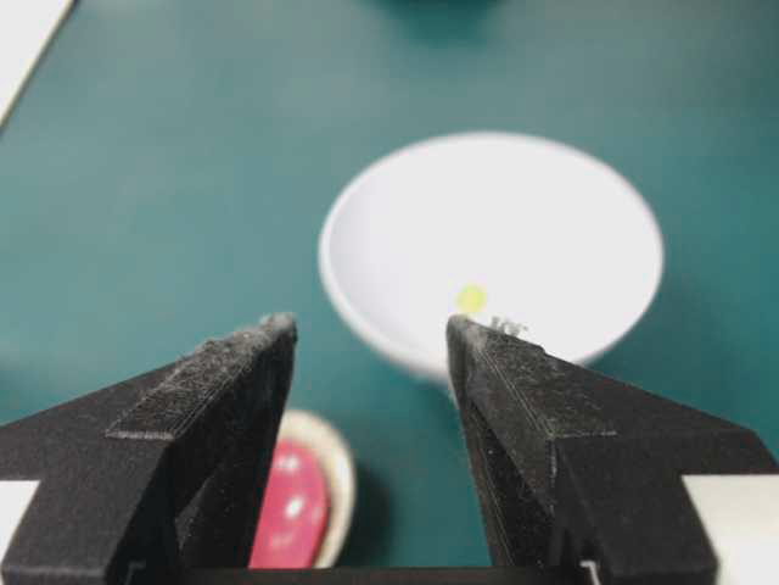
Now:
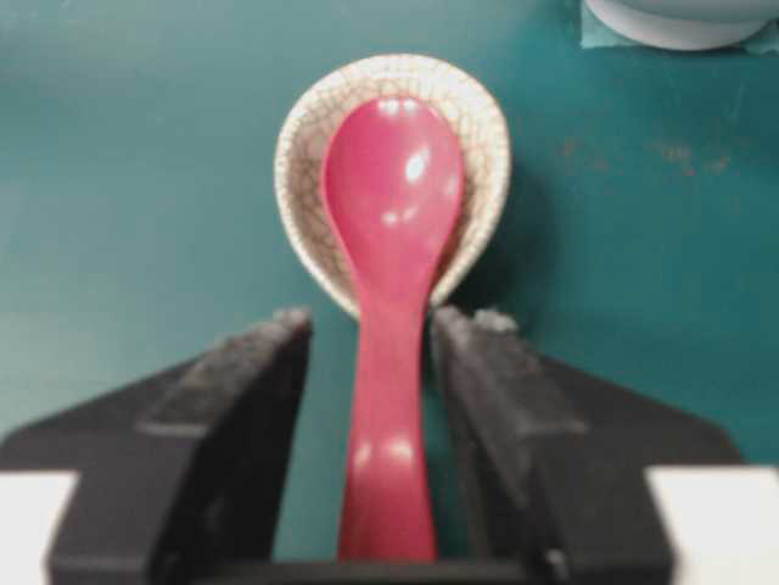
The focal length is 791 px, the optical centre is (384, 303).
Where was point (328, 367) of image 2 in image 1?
out of view
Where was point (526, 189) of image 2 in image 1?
[371, 498]
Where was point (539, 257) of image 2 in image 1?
[376, 552]
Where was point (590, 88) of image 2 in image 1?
[418, 415]
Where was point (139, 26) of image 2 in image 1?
[110, 360]
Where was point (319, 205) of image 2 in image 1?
hidden
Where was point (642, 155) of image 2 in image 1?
[447, 470]
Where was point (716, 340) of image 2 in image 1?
out of view
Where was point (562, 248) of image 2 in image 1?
[392, 544]
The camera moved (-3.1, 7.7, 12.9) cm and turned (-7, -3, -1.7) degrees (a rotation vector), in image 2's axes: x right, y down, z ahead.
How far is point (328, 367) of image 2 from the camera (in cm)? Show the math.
Match in image 1: out of view, so can't triangulate
Estimated depth ≈ 20.7 cm
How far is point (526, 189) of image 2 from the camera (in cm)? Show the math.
Match in image 1: (371, 498)
Lens distortion: small
With the camera's turn undone = (371, 498) rotated by (7, 3, 1.7) degrees = (408, 398)
Parallax in y = 398 − 189 = 209 px
Pixels from centre = 398 − 303 = 95 px
Depth = (focal length × move down − pixels from centre × move ahead) / parallax = (791 × 7.7 − 95 × 12.9) / 209 = (6090.7 − 1225.5) / 209 = 4865.2 / 209 = 23.3 cm
